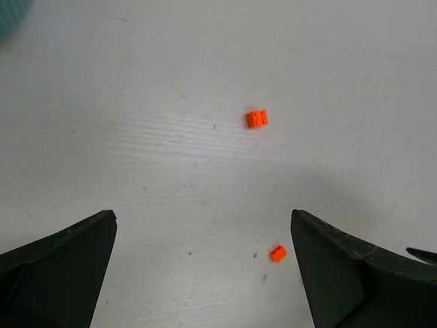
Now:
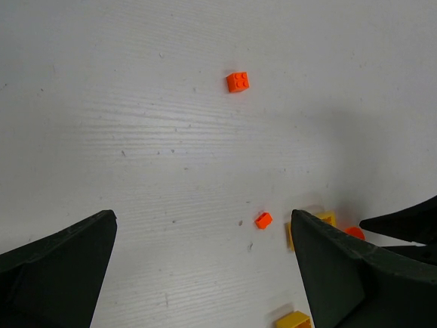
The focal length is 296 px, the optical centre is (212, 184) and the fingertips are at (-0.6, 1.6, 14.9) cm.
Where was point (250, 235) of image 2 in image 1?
[265, 267]
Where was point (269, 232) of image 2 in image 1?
[283, 265]
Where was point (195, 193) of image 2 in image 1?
[211, 226]
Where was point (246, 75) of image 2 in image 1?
[265, 113]
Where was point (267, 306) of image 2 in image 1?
out of view
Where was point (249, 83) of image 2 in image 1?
[268, 120]
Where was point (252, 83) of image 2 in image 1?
[271, 121]
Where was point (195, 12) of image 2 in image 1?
[218, 54]
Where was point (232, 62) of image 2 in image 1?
[252, 100]
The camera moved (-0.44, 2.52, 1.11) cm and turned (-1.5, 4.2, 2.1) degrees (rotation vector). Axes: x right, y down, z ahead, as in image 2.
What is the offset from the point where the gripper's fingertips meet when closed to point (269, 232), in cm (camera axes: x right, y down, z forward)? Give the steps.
Same point in image 1: (283, 265)
Lens distortion: small
Without the rotation = (283, 265) rotated by (1.5, -4.2, -2.1) degrees = (263, 253)
Shift in y = 253 − 232 = 21 px
Pixels from centre = 253 − 184 = 69 px
Depth = (focal length × move down − pixels from centre × move ahead) / shift = (296 × 2.52 − 69 × 1.11) / 21 = (745.92 − 76.59) / 21 = 669.33 / 21 = 31.9 cm
Right of the camera = (x − centre x) × depth / focal length = (269 − 212) × 31.9 / 296 = 6.1 cm
Down from the camera = (y − centre y) × depth / focal length = (232 − 184) × 31.9 / 296 = 5.2 cm
From the fingertips = (right, down, depth) − fingertips = (6.1, 5.2, 31.9) − (-0.6, 1.6, 14.9) = (6.7, 3.6, 17.0) cm
Is that point where the fingertips would close? no
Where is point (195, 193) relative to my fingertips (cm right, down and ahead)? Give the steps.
Same point in image 1: (211, 226)
Lens distortion: small
Without the rotation = (211, 226) rotated by (1.5, -4.2, -2.1) degrees = (191, 219)
Shift in y = 219 − 193 = 26 px
Pixels from centre = 219 − 184 = 35 px
Depth = (focal length × move down − pixels from centre × move ahead) / shift = (296 × 2.52 − 35 × 1.11) / 26 = (745.92 − 38.85) / 26 = 707.07 / 26 = 27.2 cm
Right of the camera = (x − centre x) × depth / focal length = (195 − 212) × 27.2 / 296 = -1.6 cm
Down from the camera = (y − centre y) × depth / focal length = (193 − 184) × 27.2 / 296 = 0.8 cm
From the fingertips = (right, down, depth) − fingertips = (-1.6, 0.8, 27.2) − (-0.6, 1.6, 14.9) = (-1.0, -0.8, 12.3) cm
Is that point where the fingertips would close? no
